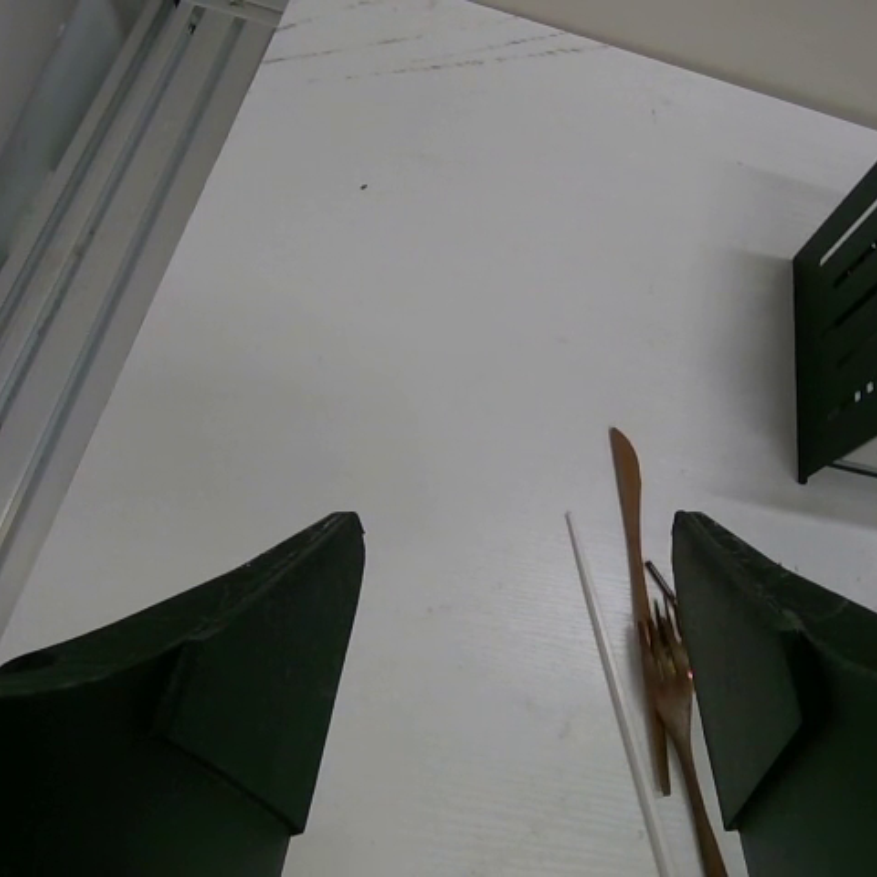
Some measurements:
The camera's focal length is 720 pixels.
**From the jaws, how far left or right is the copper fork located at column 667, row 662 in centimeters?**
8 centimetres right

**is the gripper right of the white chopstick located at column 638, row 768
Yes or no?**
no

**How far should the end effector advance along its axis to be level with the copper fork located at column 667, row 662 in centimeters?**
8 centimetres

